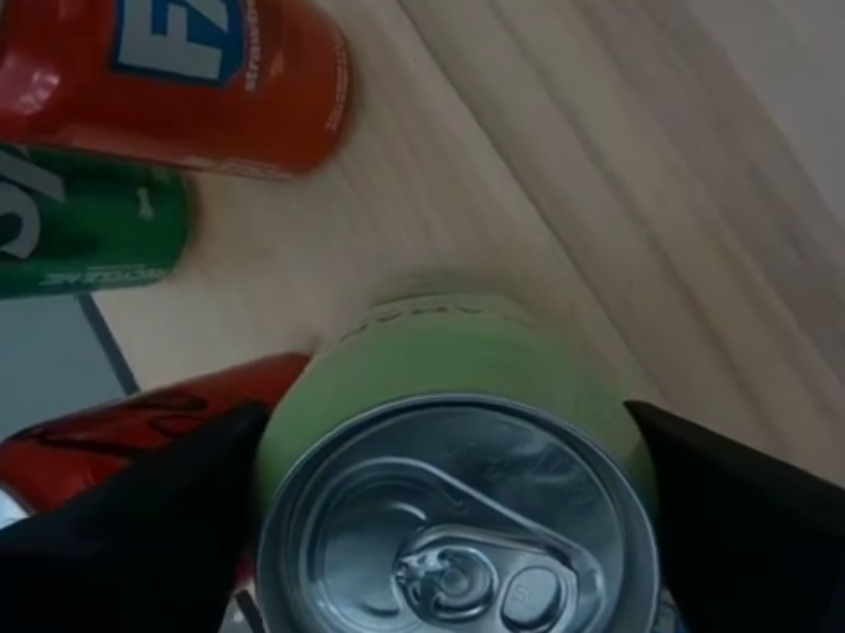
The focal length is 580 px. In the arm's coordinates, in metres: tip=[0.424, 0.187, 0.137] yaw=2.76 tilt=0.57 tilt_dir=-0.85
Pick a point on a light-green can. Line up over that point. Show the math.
Light-green can: at (455, 524)
Spot straight below the gripper: (449, 431)
Offset right in the image ≈ 0.013 m
Offset up in the image ≈ -0.005 m
Image right, in the arm's axes = (cos(yaw), sin(yaw)) = (cos(2.76), sin(2.76)) = (-0.928, 0.372)
Image up, in the arm's axes = (-sin(yaw), cos(yaw)) = (-0.372, -0.928)
Move = offset right × image right + offset up × image up = 0.013 × (-0.928, 0.372) + (-0.005) × (-0.372, -0.928) = (-0.010, 0.009) m
Goal = tip + move = (0.424, 0.187) + (-0.010, 0.009) = (0.414, 0.196) m
Distance to move = √((-0.010)² + 0.009²) = 0.013 m
Lined up before the move (within 0.02 m)? 0.013 < 0.02, so yes
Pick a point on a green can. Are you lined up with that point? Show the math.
Green can: at (17, 236)
Spot straight below the gripper: (449, 431)
Offset right in the image ≈ -0.144 m
Offset up in the image ≈ 0.041 m
Image right, in the arm's axes = (cos(yaw), sin(yaw)) = (cos(2.76), sin(2.76)) = (-0.928, 0.372)
Image up, in the arm's axes = (-sin(yaw), cos(yaw)) = (-0.372, -0.928)
Move = offset right × image right + offset up × image up = -0.144 × (-0.928, 0.372) + 0.041 × (-0.372, -0.928) = (0.118, -0.092) m
Goal = tip + move = (0.424, 0.187) + (0.118, -0.092) = (0.542, 0.095) m
Distance to move = √(0.118² + (-0.092)²) = 0.150 m
Lined up (within 0.02 m)? 0.150 ≥ 0.02, so no
